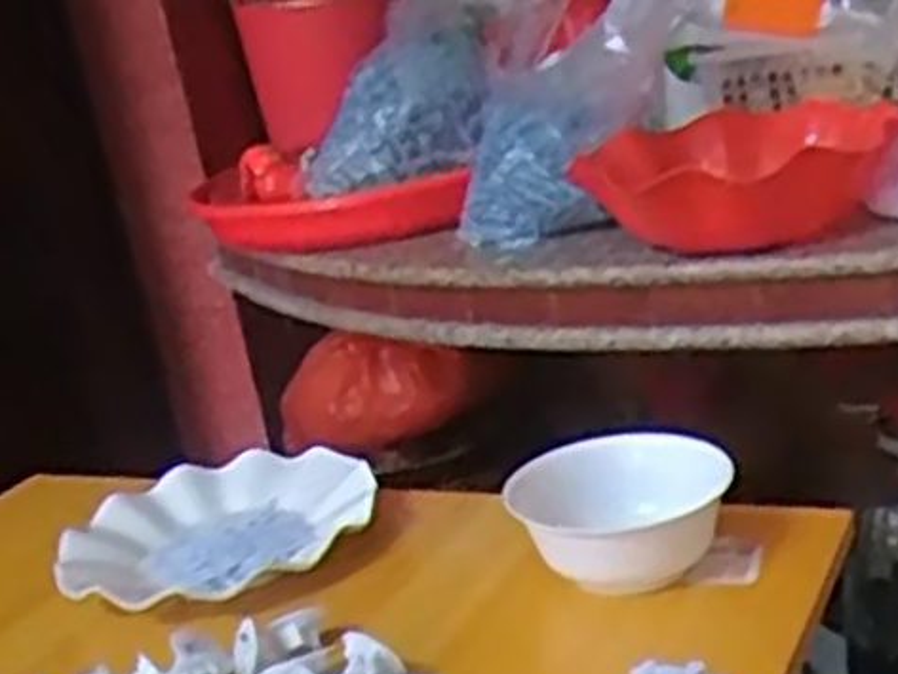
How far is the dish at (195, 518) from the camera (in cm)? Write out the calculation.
Opposite edges: (52, 565), (376, 494)
Real size ~ 19.6 cm
Size in pixels = sqrt((376 - 52)**2 + (565 - 494)**2) = 332 px
Focal length ~ 1310 px
Depth = focal length * real size / size in pixels = 1310 * 19.6 / 332 = 77.3 cm
